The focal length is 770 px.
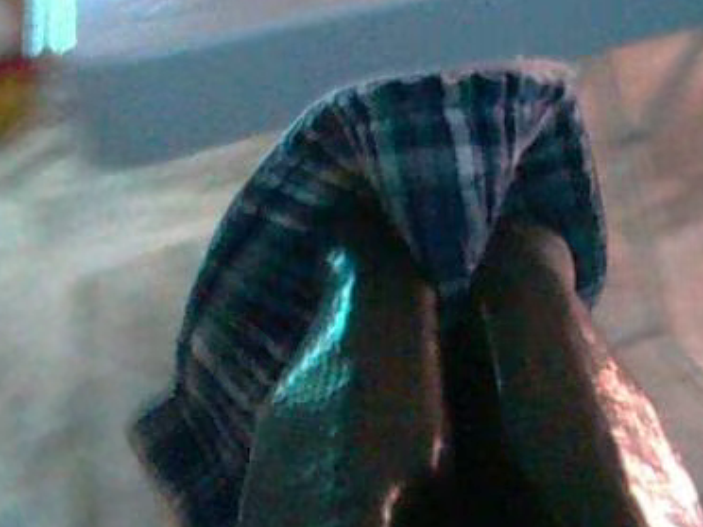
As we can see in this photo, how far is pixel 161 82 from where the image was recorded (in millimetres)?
281

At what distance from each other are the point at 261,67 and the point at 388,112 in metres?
0.218

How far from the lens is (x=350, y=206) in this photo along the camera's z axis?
0.089 metres

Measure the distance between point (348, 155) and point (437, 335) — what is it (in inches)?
1.06

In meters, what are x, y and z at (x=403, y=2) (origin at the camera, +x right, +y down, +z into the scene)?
(0.021, -0.102, 0.292)

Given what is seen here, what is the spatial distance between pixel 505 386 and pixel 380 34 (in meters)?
0.253

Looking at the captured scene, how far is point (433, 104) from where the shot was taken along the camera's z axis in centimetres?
8.0

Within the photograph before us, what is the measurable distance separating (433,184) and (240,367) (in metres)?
0.053

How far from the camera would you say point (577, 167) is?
90 millimetres

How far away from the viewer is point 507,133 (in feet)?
0.261

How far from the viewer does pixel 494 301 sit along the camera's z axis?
0.071m

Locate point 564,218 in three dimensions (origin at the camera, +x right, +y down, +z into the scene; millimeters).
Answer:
(26, -6, 92)

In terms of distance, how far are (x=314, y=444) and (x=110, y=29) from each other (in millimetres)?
271

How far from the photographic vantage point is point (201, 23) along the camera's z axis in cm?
28.9

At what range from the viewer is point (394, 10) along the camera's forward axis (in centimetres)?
29.2

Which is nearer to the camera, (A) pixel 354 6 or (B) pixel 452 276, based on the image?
(B) pixel 452 276

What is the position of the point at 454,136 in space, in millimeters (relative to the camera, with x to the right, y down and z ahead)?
(11, -13, 78)

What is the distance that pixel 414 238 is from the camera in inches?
3.04

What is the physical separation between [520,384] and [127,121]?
0.249 meters
